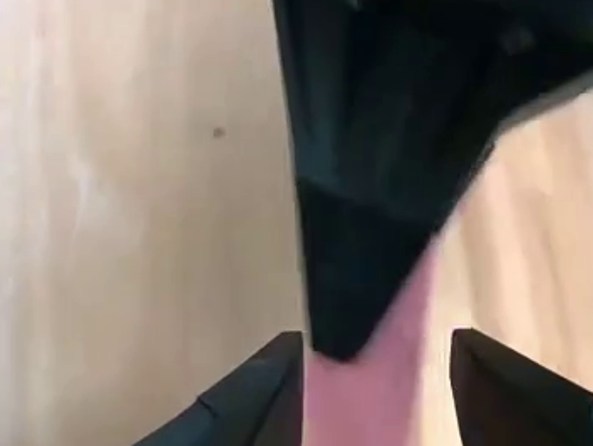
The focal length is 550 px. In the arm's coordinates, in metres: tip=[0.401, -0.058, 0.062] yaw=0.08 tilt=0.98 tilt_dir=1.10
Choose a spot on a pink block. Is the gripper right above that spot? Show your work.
Pink block: at (361, 392)
Going straight down, the gripper lands at: (365, 368)
Offset right in the image: about 0.001 m
Offset up in the image: about -0.004 m
Image right, in the arm's axes = (cos(yaw), sin(yaw)) = (cos(0.08), sin(0.08)) = (0.997, 0.080)
Image up, in the arm's axes = (-sin(yaw), cos(yaw)) = (-0.080, 0.997)
Move = offset right * image right + offset up * image up = 0.001 * (0.997, 0.080) + (-0.004) * (-0.080, 0.997) = (0.001, -0.004) m
Goal = tip + move = (0.401, -0.058) + (0.001, -0.004) = (0.402, -0.062) m
Length of the move = sqrt(0.001^2 + (-0.004)^2) = 0.004 m
Lined up (within 0.02 m)? 0.004 < 0.02, so yes
